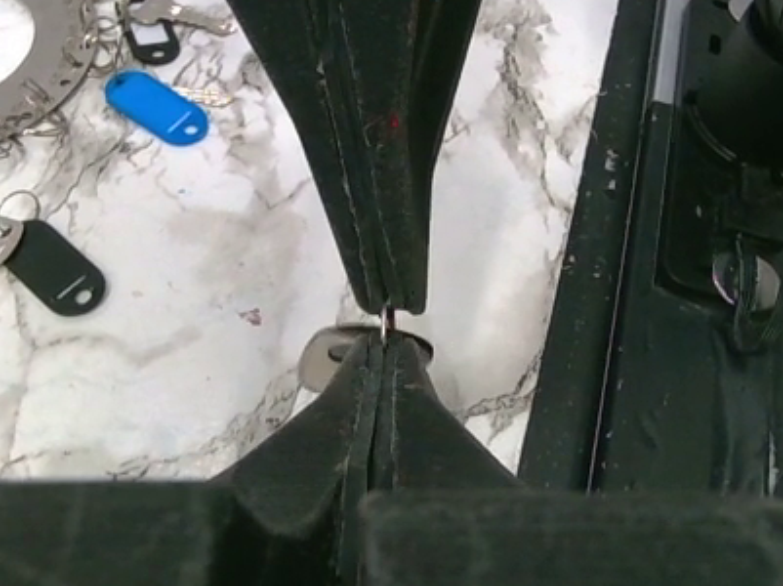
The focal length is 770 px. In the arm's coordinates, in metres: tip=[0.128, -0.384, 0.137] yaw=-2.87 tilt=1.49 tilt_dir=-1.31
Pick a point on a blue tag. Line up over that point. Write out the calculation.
Blue tag: pixel (137, 96)
Spot straight below the gripper: (351, 531)
Error right in the picture ≈ -0.100 m
Error up in the picture ≈ 0.174 m
Picture right, in the arm's axes = (cos(yaw), sin(yaw)) = (cos(-2.87), sin(-2.87)) = (-0.963, -0.268)
Picture up, in the arm's axes = (-sin(yaw), cos(yaw)) = (0.268, -0.963)
Move = error right · picture right + error up · picture up = -0.100 · (-0.963, -0.268) + 0.174 · (0.268, -0.963) = (0.143, -0.141) m
New position = tip + move = (0.128, -0.384) + (0.143, -0.141) = (0.271, -0.525) m
Distance to move = √(0.143² + (-0.141)²) = 0.201 m
Lined up already (within 0.02 m)? 0.201 ≥ 0.02, so no
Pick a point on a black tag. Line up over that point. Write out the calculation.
Black tag: pixel (47, 262)
Spot straight below the gripper: (351, 531)
Error right in the picture ≈ -0.116 m
Error up in the picture ≈ 0.090 m
Picture right, in the arm's axes = (cos(yaw), sin(yaw)) = (cos(-2.87), sin(-2.87)) = (-0.963, -0.268)
Picture up, in the arm's axes = (-sin(yaw), cos(yaw)) = (0.268, -0.963)
Move = error right · picture right + error up · picture up = -0.116 · (-0.963, -0.268) + 0.090 · (0.268, -0.963) = (0.136, -0.056) m
New position = tip + move = (0.128, -0.384) + (0.136, -0.056) = (0.264, -0.440) m
Distance to move = √(0.136² + (-0.056)²) = 0.147 m
Lined up already (within 0.02 m)? 0.147 ≥ 0.02, so no
